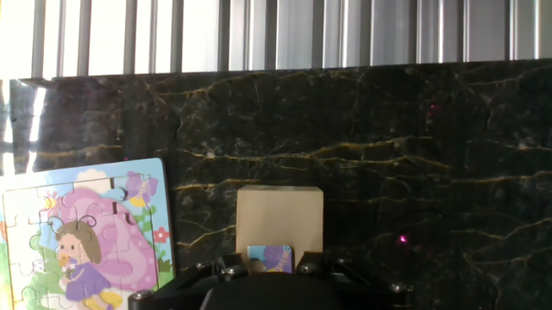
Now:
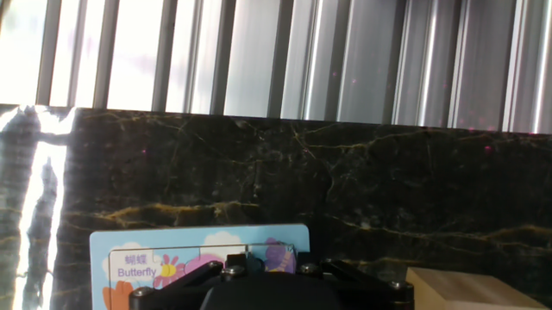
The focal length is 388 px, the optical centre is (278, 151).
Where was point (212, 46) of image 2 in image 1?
[76, 22]
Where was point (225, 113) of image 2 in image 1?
[89, 73]
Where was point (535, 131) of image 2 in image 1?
[344, 65]
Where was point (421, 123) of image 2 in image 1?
[250, 67]
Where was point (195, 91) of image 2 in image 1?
[64, 59]
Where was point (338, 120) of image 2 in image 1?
[182, 71]
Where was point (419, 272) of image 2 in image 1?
[251, 186]
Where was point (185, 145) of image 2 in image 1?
[59, 103]
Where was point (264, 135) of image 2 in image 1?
[122, 89]
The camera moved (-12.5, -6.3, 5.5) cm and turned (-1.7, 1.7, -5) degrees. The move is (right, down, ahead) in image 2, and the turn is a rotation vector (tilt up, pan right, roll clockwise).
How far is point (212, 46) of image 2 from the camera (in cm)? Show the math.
Same point in image 1: (76, 22)
Lens distortion: small
Corrected for the turn = (76, 22) rotated by (1.7, -1.7, 5) degrees = (72, -11)
Disparity in x = 72 - 212 = -140 px
Pixels from centre = 72 - 278 = -206 px
Depth = (focal length × move right - pixels from centre × move ahead) / disparity = (388 × (-12.5) - (-206) × 5.5) / (-140) = (-4850 - (-1133)) / (-140) = -3717 / (-140) = 26.6 cm
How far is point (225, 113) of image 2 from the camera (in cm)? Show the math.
Same point in image 1: (89, 73)
Lens distortion: small
Corrected for the turn = (89, 73) rotated by (1.7, -1.7, 5) degrees = (81, 43)
Disparity in x = 81 - 225 = -144 px
Pixels from centre = 81 - 278 = -197 px
Depth = (focal length × move right - pixels from centre × move ahead) / disparity = (388 × (-12.5) - (-197) × 5.5) / (-144) = (-4850 - (-1083.5)) / (-144) = -3766.5 / (-144) = 26.2 cm
